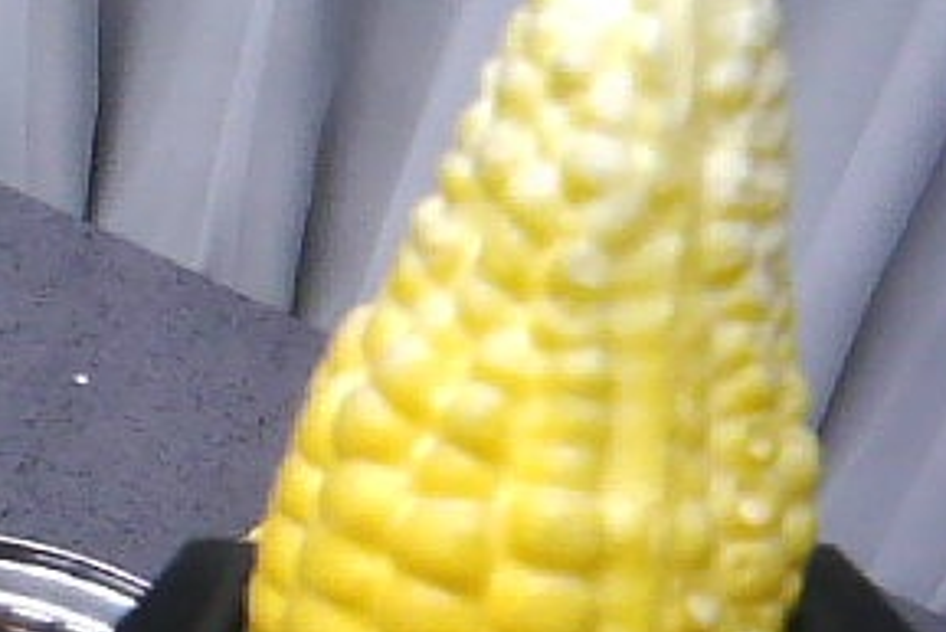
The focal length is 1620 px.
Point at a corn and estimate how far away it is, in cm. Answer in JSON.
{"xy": [535, 538], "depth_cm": 9.2}
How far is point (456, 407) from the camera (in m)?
0.095
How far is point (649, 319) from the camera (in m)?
0.095
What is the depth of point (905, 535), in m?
0.754
